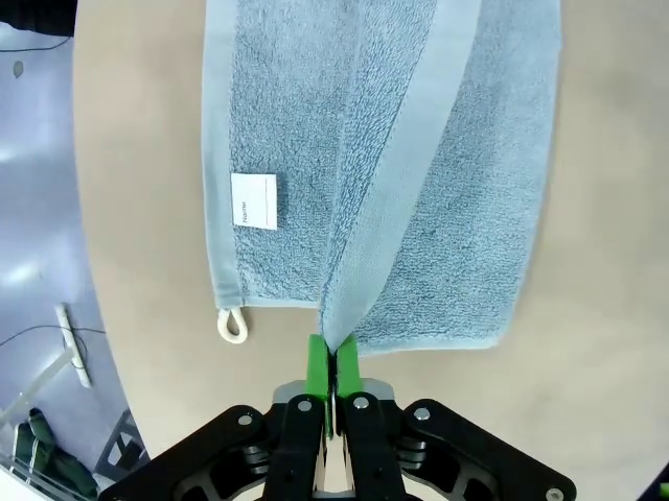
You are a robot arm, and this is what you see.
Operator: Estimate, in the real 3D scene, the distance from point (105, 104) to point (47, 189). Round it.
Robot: 150 centimeters
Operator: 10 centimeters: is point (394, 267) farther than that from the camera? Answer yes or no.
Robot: Yes
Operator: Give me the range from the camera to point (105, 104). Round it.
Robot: 21 centimeters
